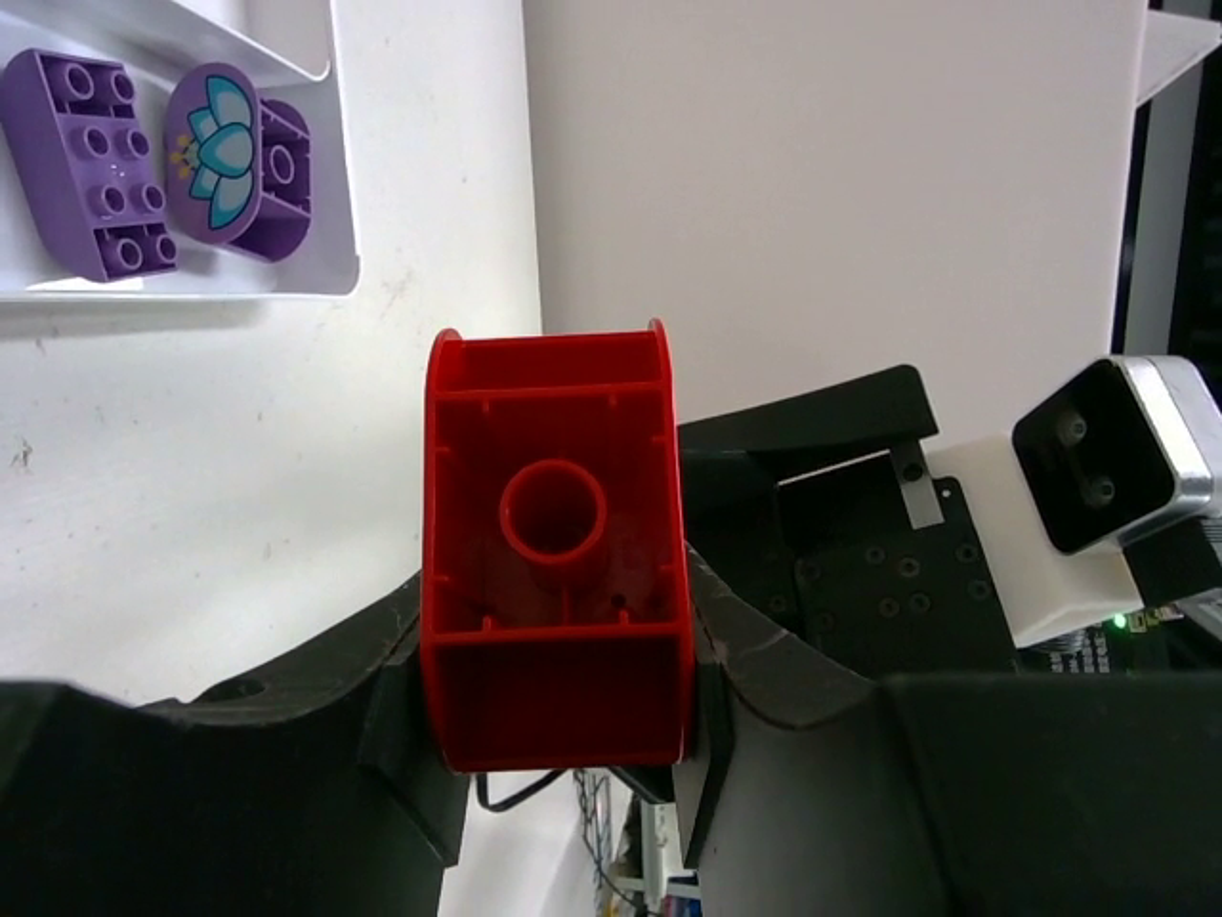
### Check this for me: is the red lego at (558, 663) narrower than 2 inches? Answer in JSON.
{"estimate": true}

### The red lego at (558, 663) won't move. To reach it, does the purple brick at (79, 144) go up or down in the image? Answer in JSON.
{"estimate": "down"}

### Thinking about the red lego at (558, 663), would the tray at (159, 39) need to go farther away from the camera or closer to the camera to end up in the same spot? Answer in JSON.
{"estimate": "closer"}

### Using the purple brick at (79, 144) as the baseline, is the red lego at (558, 663) closer to the camera or farther from it? Answer in JSON.
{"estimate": "closer"}

### Considering only the image's vertical axis, to reach the red lego at (558, 663), which way does the tray at (159, 39) need to move? Answer in JSON.
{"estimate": "down"}

### Relative position in the image: is the purple brick at (79, 144) right or left of the red lego at (558, 663)? Answer in JSON.
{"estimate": "left"}

### Going by the photo, to move the tray at (159, 39) to where the red lego at (558, 663) is, would you go right or left? Answer in JSON.
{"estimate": "right"}

